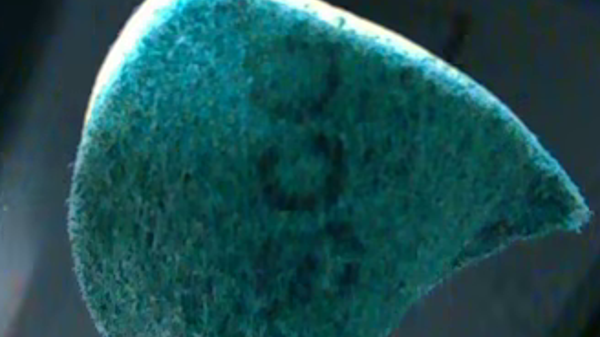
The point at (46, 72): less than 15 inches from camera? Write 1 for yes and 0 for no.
1

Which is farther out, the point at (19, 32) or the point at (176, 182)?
the point at (19, 32)

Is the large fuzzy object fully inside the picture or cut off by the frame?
Cut off by the frame

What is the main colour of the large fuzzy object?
Teal green

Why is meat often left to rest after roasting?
Resting helps the meat hold on to its juices when it is cut.

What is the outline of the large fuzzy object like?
It is broad and rounded on the left and tapers to a point on the right.

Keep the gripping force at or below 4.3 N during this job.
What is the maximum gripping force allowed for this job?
4.3 N

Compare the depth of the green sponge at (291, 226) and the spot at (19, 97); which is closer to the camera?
the green sponge

